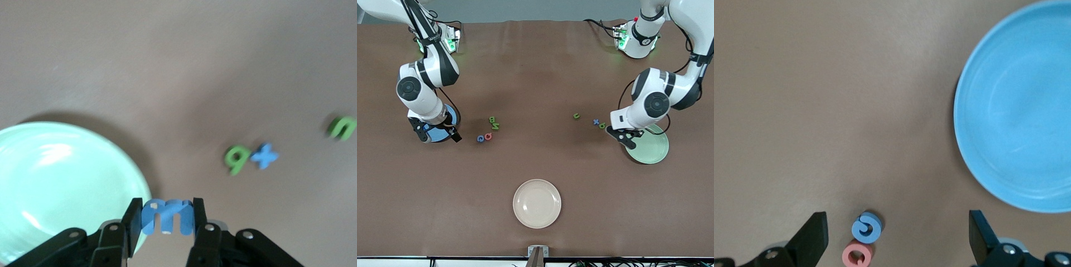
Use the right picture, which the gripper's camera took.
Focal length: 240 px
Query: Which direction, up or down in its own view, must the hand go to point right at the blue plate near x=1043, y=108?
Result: up
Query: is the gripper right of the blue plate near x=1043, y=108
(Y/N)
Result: N
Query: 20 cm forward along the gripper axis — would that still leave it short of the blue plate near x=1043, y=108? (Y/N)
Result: N
